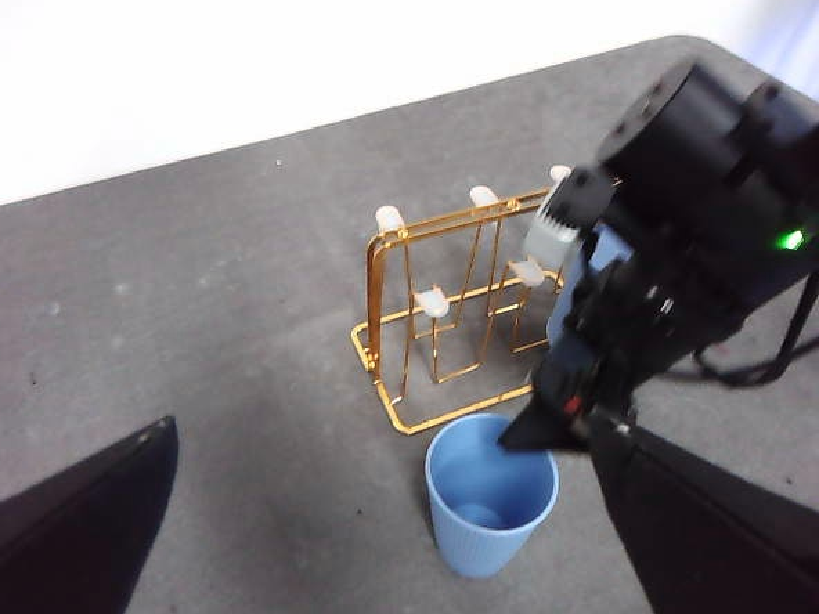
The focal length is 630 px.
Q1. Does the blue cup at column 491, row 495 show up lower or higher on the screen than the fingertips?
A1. Lower

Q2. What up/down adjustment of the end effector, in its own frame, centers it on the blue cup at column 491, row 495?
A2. Down: 23.0 centimeters

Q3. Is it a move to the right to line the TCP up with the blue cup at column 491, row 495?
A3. Yep

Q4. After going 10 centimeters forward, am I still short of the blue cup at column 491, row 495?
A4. Yep

